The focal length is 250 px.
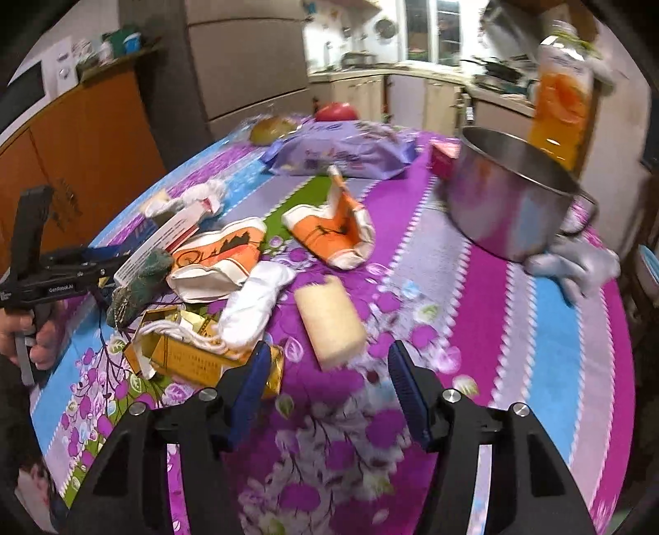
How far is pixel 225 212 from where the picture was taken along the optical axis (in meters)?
0.285

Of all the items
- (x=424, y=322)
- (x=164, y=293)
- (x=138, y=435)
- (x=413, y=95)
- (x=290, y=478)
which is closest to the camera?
(x=138, y=435)

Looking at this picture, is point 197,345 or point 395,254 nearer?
point 197,345

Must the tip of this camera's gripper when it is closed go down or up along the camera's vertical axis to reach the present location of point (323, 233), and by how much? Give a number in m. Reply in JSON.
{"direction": "up", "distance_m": 0.078}

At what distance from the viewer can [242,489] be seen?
0.351 feet

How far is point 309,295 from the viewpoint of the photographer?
0.532ft

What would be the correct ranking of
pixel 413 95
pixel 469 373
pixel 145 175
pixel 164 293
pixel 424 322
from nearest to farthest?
pixel 469 373 → pixel 424 322 → pixel 164 293 → pixel 145 175 → pixel 413 95

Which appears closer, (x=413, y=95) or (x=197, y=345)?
(x=197, y=345)

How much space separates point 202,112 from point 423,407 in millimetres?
868

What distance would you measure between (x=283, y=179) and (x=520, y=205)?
287 mm

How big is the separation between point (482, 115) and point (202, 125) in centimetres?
130.2

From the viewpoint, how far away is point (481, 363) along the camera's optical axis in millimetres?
148

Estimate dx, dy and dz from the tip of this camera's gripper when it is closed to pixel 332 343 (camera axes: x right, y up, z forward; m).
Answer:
(0.001, 0.000, 0.013)

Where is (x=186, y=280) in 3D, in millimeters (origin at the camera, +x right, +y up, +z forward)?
(-109, 1, 171)

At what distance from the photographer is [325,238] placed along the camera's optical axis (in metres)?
0.218

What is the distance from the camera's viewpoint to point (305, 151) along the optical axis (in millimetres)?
292

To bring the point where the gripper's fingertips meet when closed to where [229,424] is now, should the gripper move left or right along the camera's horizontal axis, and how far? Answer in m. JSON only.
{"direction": "left", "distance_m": 0.031}

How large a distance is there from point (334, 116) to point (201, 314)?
36.9 cm

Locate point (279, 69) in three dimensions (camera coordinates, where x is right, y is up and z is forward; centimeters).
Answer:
(-19.0, 79.7, 69.0)

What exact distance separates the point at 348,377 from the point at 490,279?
0.151 m

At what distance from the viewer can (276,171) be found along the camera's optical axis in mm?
329

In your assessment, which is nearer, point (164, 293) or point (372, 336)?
point (372, 336)

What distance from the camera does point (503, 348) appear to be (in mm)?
152

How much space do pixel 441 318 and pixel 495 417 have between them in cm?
11.8

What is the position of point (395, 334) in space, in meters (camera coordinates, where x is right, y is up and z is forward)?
(0.046, -0.037, 0.170)

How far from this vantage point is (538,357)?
141 mm

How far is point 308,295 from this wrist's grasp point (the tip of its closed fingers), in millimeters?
45
